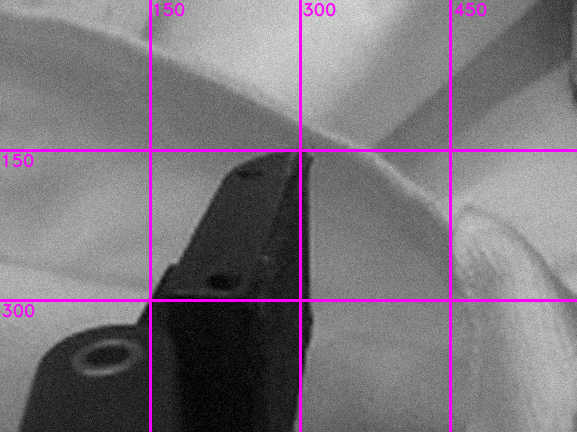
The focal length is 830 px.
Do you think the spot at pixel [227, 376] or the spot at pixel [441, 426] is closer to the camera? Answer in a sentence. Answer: The nearer one is the spot at pixel [227, 376].
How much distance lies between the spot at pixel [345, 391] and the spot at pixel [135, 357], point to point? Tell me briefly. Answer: Around 4.2 cm.
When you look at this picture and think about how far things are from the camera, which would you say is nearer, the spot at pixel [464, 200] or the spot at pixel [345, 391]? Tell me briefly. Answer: the spot at pixel [345, 391]
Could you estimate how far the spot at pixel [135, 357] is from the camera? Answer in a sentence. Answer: Its depth is about 6.9 cm.
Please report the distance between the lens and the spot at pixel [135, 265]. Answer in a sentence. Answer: I'd estimate 14.3 cm.
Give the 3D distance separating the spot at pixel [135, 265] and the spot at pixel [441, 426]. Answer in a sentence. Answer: I get 6.2 cm.
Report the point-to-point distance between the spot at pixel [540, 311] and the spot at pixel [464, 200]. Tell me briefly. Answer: Looks like 10.8 cm.
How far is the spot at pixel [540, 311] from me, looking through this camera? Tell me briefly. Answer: About 8.3 cm from the camera.
